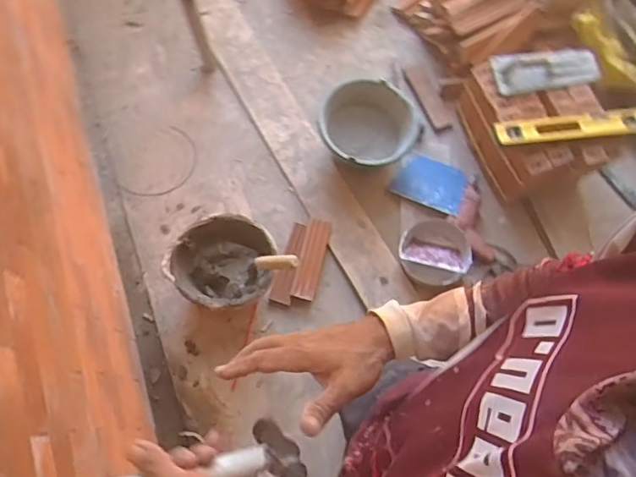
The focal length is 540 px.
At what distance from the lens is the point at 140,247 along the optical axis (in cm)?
151.3

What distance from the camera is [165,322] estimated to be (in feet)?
4.74

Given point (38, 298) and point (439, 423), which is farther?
point (38, 298)

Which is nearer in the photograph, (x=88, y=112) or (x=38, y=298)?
(x=38, y=298)

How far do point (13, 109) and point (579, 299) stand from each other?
107.1 centimetres

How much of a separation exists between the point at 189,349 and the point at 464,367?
3.667 feet

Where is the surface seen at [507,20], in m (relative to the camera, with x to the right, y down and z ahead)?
(0.563, -0.649, 1.595)

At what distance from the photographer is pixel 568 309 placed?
1.046 ft

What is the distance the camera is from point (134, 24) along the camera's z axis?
1.73 m

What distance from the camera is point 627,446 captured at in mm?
185

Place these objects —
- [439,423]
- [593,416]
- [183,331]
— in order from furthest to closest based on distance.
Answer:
[183,331] > [439,423] > [593,416]

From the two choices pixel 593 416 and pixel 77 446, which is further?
pixel 77 446

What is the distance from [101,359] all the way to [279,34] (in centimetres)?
117.7

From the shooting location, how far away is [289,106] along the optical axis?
66.28 inches

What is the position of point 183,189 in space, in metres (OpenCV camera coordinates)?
(-0.391, -0.142, 1.562)

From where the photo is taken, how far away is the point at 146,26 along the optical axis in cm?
172.6

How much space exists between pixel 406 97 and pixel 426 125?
16.8 cm

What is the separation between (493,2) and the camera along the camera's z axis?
62.71 inches

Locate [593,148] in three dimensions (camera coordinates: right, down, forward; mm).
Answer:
(720, -235, 1399)

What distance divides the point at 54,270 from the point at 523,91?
3.974 ft

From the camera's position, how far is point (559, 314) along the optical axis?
329mm

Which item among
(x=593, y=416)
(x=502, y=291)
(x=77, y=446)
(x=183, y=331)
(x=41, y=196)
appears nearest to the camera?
(x=593, y=416)

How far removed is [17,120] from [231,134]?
2.249 feet
